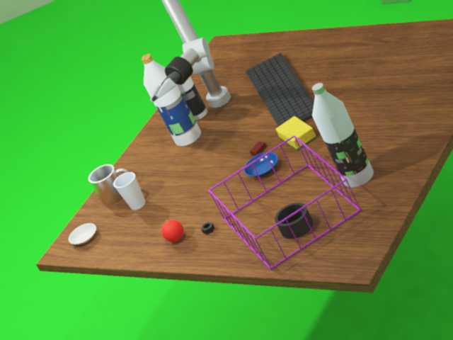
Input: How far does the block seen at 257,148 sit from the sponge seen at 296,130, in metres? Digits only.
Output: 0.13
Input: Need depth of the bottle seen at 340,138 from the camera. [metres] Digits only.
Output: 3.61
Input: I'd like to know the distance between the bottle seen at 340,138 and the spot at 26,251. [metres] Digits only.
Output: 2.14
